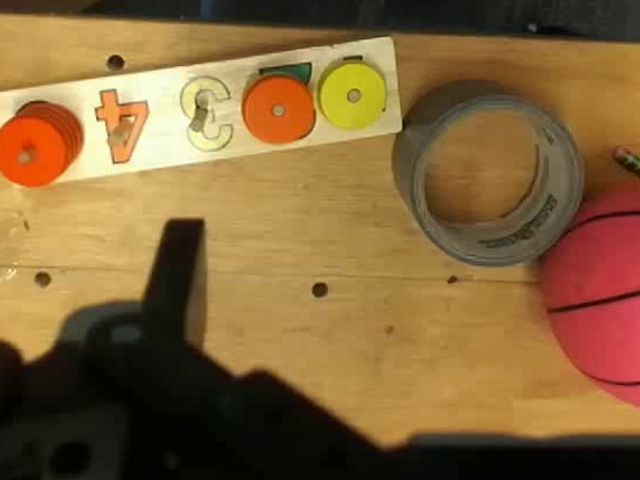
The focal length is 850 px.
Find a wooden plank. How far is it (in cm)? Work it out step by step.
Position in the image: (176, 142)
Opposite edges: (192, 64), (206, 161)
Size in pixels = sqrt((206 - 192)^2 + (161 - 64)^2) = 98 px
True size ≈ 5.5 cm
Distance = focal length * true size / size in pixels = 850 * 5.5 / 98 = 47.7 cm
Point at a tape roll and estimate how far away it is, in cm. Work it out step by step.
Position in the image: (507, 240)
Opposite edges: (399, 133), (571, 219)
Size in pixels = sqrt((571 - 399)^2 + (219 - 133)^2) = 192 px
True size ≈ 10.0 cm
Distance = focal length * true size / size in pixels = 850 * 10.0 / 192 = 44.3 cm
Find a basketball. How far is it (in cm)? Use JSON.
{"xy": [600, 267], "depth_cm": 41.6}
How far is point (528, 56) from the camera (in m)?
0.47
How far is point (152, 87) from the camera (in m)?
0.45
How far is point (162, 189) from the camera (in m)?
0.48
